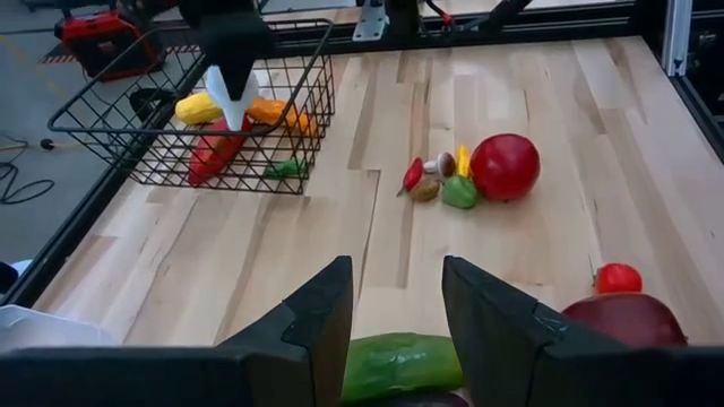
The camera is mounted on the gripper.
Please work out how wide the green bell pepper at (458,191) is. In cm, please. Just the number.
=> 3.5
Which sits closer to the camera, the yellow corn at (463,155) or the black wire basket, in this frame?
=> yellow corn
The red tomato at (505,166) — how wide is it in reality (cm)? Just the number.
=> 6.5
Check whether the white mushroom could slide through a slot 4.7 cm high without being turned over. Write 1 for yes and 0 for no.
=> 1
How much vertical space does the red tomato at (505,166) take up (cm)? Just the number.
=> 5.7
